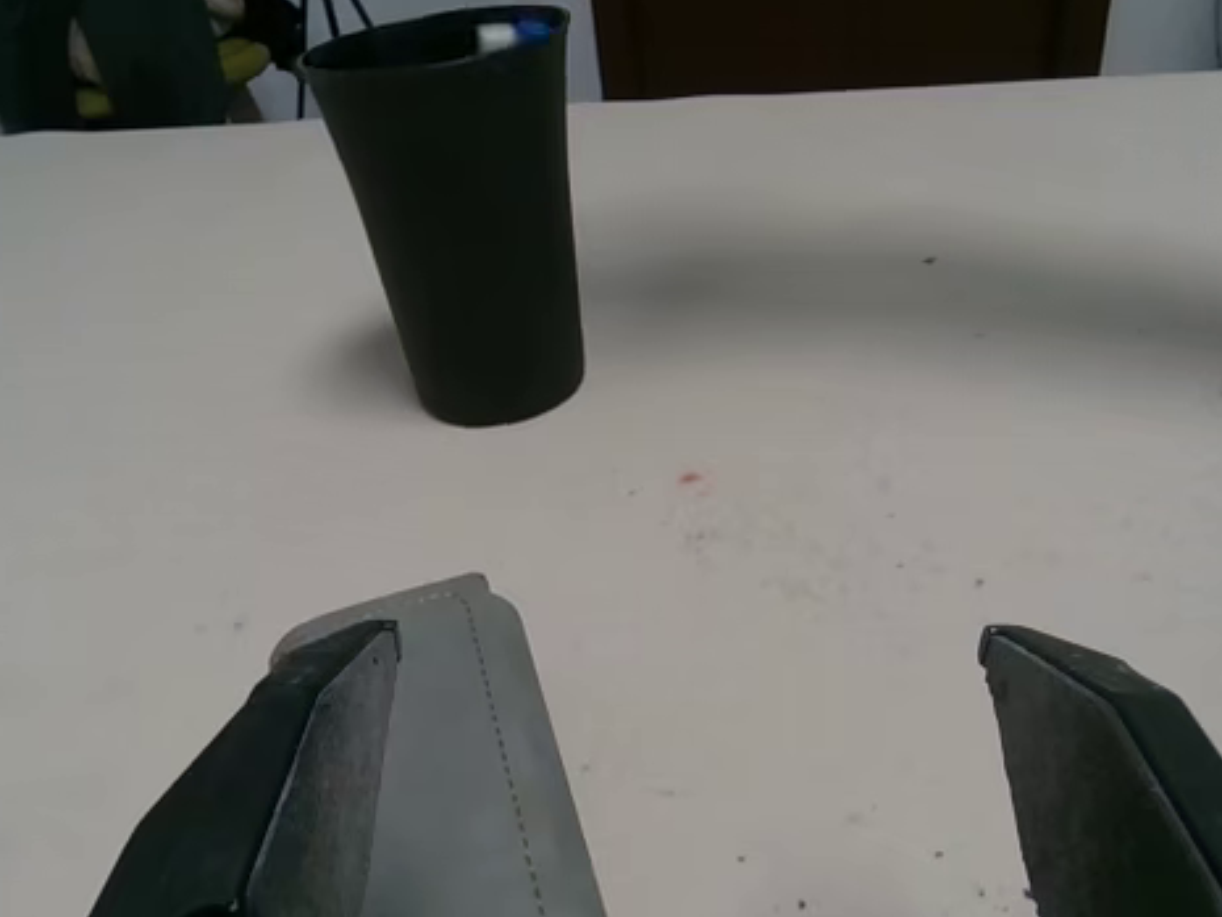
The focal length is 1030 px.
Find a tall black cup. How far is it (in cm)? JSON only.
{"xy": [448, 130], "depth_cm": 27.9}
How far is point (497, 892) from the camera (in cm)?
17.1
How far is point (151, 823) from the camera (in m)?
0.082
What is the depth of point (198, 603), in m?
0.291
